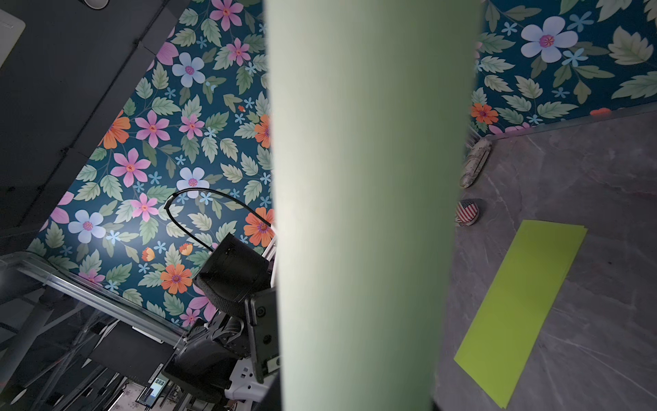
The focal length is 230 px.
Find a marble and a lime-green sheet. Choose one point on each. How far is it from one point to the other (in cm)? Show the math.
Marble: at (578, 174), depth ≈ 43.7 cm
Lime-green sheet: at (503, 333), depth ≈ 39.8 cm
Difference in the image plane ≈ 31.1 cm
Depth difference = 43.7 − 39.8 = 3.9 cm
Distance = √(difference in the image plane² + depth difference²) = √(31.1² + 3.9²) = 31.3 cm
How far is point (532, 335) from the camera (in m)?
0.36
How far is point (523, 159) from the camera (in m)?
0.57
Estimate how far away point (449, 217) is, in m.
0.06
